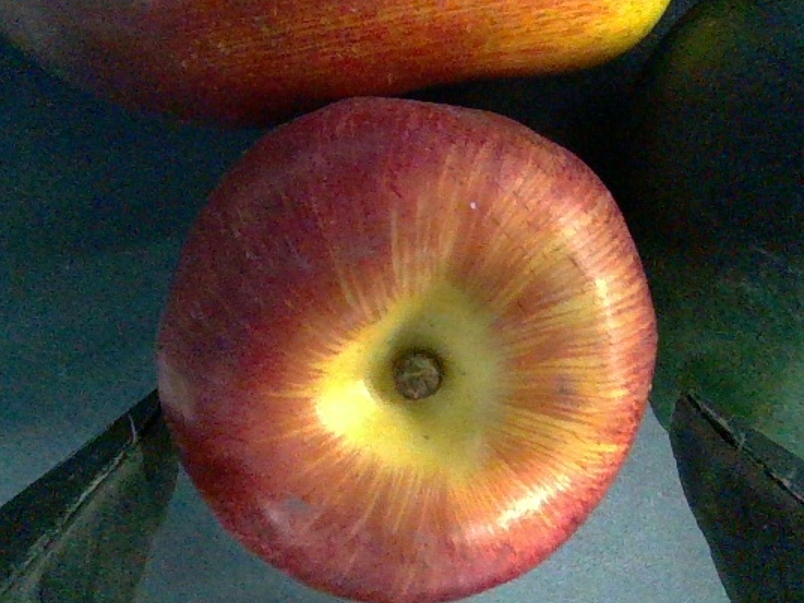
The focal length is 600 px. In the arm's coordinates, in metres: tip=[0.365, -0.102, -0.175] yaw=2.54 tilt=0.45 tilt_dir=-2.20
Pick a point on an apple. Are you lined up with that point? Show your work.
Apple: pixel (407, 354)
Where the gripper would land: (423, 411)
Gap right in the image ≈ -0.005 m
Gap up in the image ≈ 0.014 m
Image right, in the arm's axes = (cos(yaw), sin(yaw)) = (cos(2.54), sin(2.54)) = (-0.824, 0.566)
Image up, in the arm's axes = (-sin(yaw), cos(yaw)) = (-0.566, -0.824)
Move = gap right × image right + gap up × image up = -0.005 × (-0.824, 0.566) + 0.014 × (-0.566, -0.824) = (-0.004, -0.014) m
Goal = tip + move = (0.365, -0.102) + (-0.004, -0.014) = (0.361, -0.116) m
Length of the move = √((-0.004)² + (-0.014)²) = 0.015 m
Lined up (within 0.02 m)? 0.015 < 0.02, so yes
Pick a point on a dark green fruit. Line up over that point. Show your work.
Dark green fruit: pixel (761, 197)
Where the gripper would land: (423, 411)
Gap right in the image ≈ 0.046 m
Gap up in the image ≈ 0.037 m
Image right, in the arm's axes = (cos(yaw), sin(yaw)) = (cos(2.54), sin(2.54)) = (-0.824, 0.566)
Image up, in the arm's axes = (-sin(yaw), cos(yaw)) = (-0.566, -0.824)
Move = gap right × image right + gap up × image up = 0.046 × (-0.824, 0.566) + 0.037 × (-0.566, -0.824) = (-0.059, -0.004) m
Goal = tip + move = (0.365, -0.102) + (-0.059, -0.004) = (0.306, -0.106) m
Length of the move = √((-0.059)² + (-0.004)²) = 0.059 m
Already lined up (within 0.02 m)? 0.059 ≥ 0.02, so no
